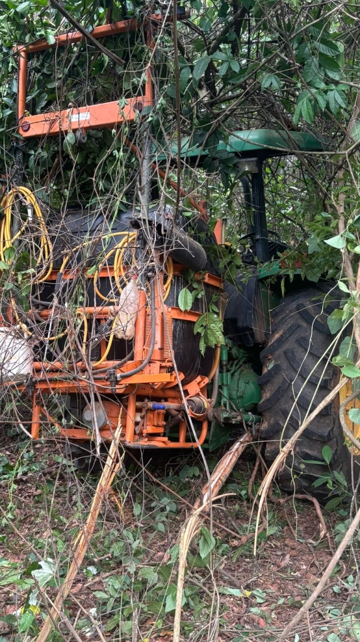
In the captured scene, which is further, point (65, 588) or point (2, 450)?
point (2, 450)

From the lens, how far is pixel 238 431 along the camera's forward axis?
382 centimetres

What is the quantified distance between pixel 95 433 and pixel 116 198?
1114 millimetres

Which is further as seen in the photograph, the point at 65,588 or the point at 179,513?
the point at 179,513

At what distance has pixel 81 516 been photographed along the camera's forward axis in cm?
293

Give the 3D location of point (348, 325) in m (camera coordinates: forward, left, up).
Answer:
(3.19, -0.85, -0.02)

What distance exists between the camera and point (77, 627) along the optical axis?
2.31 m

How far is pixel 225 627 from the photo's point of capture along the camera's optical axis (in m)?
2.36

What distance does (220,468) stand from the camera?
2940 millimetres

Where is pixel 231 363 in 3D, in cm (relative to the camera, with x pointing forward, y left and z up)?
(352, -29, -24)

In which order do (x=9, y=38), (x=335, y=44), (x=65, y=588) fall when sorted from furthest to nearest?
(x=9, y=38), (x=335, y=44), (x=65, y=588)

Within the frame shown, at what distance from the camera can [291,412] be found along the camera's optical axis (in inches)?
106

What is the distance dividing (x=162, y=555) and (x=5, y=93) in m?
2.40

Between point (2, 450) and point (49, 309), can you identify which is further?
point (2, 450)

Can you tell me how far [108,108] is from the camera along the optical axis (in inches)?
112

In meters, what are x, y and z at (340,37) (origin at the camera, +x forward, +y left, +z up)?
(3.05, -0.78, 1.38)

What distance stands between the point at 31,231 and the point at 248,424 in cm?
150

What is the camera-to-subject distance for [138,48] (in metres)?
2.92

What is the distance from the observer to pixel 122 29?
9.52ft

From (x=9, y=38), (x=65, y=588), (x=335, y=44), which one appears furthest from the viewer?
(x=9, y=38)

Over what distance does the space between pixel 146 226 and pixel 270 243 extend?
1.59 m

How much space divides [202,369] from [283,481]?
671mm

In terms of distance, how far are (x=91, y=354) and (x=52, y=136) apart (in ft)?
3.65
